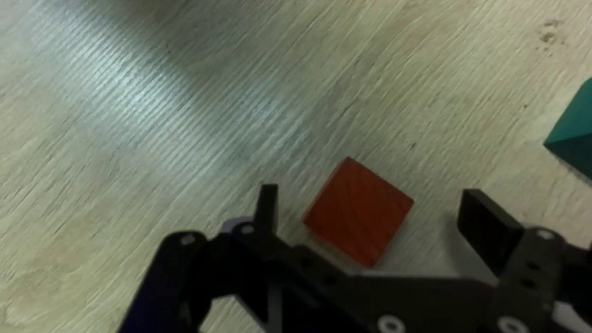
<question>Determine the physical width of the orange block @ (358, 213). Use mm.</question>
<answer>44 millimetres</answer>
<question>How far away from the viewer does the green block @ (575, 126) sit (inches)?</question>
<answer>7.4 inches</answer>
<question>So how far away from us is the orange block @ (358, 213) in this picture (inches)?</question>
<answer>6.9 inches</answer>
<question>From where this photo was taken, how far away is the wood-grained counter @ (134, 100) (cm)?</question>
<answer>20.4 centimetres</answer>
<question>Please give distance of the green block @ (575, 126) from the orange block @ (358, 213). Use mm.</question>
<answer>130 millimetres</answer>
